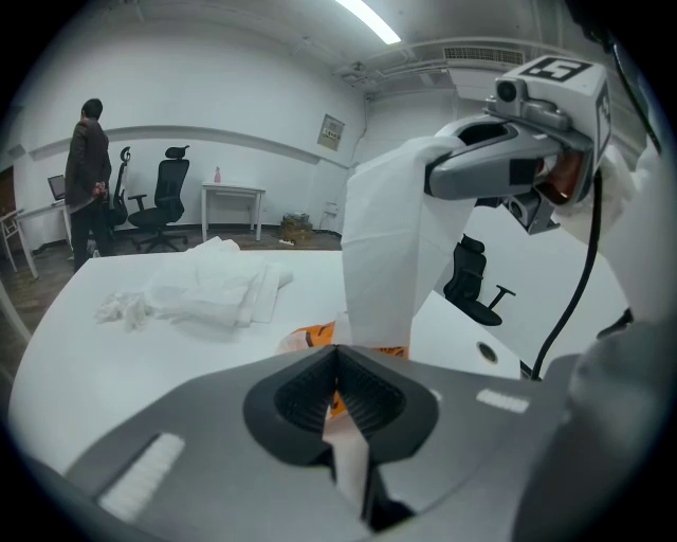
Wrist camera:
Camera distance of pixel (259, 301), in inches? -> 8.6 in
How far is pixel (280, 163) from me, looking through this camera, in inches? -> 76.9 in
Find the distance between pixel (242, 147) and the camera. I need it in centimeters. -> 156.5 cm
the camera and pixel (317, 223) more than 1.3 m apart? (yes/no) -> Yes
